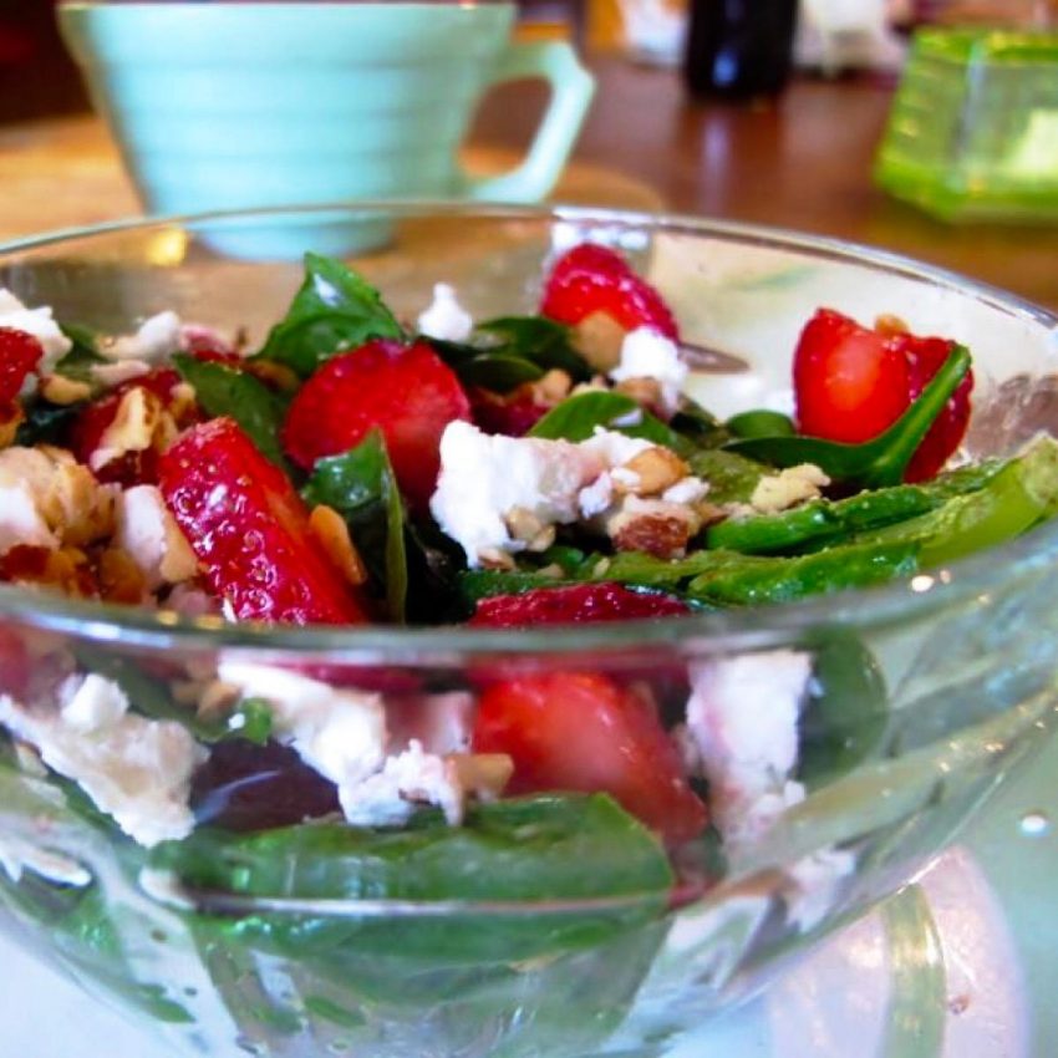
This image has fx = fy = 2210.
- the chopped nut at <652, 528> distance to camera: 12 inches.
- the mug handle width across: 1 inch.
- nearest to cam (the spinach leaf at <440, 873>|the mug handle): The spinach leaf.
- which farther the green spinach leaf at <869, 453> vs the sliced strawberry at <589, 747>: The green spinach leaf.
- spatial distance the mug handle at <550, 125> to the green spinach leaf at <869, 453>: 11 inches.
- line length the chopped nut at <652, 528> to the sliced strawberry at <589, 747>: 3 inches.
